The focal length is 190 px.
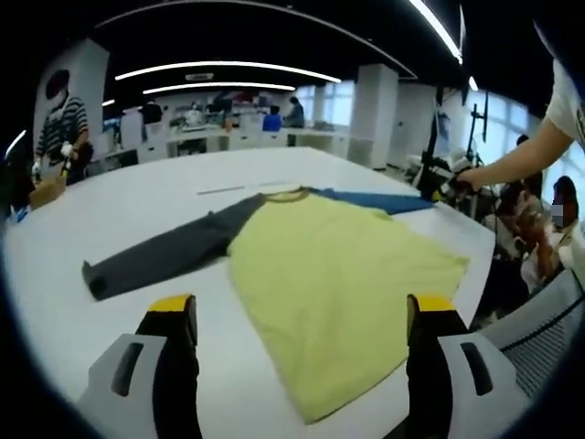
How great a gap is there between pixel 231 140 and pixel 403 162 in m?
3.820

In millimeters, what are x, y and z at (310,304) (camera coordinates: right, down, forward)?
(11, 103, 210)

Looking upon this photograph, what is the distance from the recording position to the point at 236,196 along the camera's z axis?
0.464 m

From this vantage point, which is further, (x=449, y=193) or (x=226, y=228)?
(x=449, y=193)

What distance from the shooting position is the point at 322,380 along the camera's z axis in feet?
0.413

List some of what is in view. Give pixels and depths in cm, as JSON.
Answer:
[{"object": "grey sleeve", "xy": [165, 251], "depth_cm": 25.4}, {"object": "garment", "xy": [338, 274], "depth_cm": 25.7}, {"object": "white table", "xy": [137, 197], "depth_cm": 42.1}]

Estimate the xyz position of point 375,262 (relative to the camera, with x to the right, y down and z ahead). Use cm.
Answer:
(11.7, 7.2, 28.3)

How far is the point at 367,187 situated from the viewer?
0.600 m

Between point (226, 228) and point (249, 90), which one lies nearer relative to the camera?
point (226, 228)

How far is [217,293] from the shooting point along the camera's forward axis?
0.212 m

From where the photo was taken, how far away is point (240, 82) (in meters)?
4.466

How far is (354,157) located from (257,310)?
4.392 m

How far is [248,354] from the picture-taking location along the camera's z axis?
0.483 ft

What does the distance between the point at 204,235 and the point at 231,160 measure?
1.925ft

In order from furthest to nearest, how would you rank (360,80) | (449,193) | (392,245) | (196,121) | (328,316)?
(196,121) > (360,80) > (449,193) > (392,245) > (328,316)

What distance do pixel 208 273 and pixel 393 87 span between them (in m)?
4.841

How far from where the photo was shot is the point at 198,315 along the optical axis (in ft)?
0.585

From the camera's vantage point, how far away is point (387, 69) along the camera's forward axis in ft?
9.955
